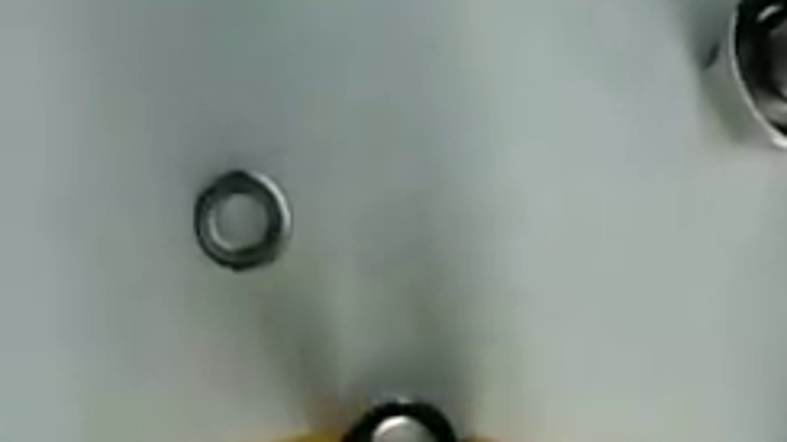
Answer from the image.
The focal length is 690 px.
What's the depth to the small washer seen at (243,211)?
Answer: Looks like 5.2 inches.
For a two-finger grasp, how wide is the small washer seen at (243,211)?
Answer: Somewhere near 0.7 inches.
